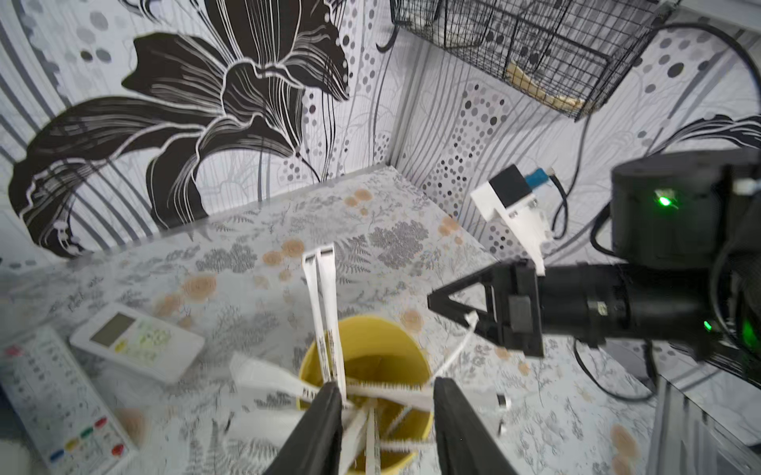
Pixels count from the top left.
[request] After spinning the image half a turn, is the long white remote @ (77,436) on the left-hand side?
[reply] No.
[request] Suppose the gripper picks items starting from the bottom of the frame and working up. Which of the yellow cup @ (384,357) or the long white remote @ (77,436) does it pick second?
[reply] The yellow cup.
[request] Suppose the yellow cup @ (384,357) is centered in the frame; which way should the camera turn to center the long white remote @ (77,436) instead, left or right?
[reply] Left.
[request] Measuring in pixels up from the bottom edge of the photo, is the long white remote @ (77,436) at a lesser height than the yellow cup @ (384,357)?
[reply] Yes.
